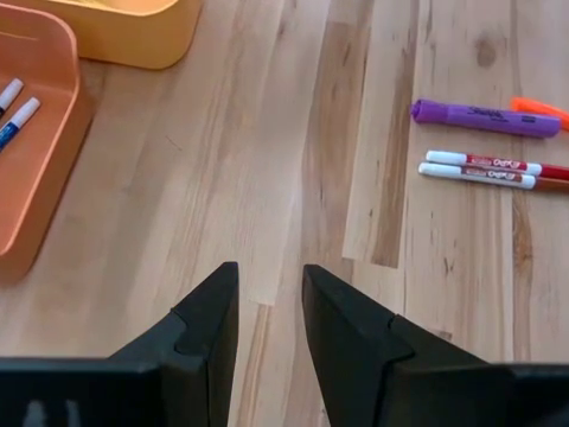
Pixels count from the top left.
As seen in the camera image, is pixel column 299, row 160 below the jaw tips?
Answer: no
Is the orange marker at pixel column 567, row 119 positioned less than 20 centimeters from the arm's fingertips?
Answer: no
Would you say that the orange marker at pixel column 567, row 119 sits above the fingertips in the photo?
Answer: yes
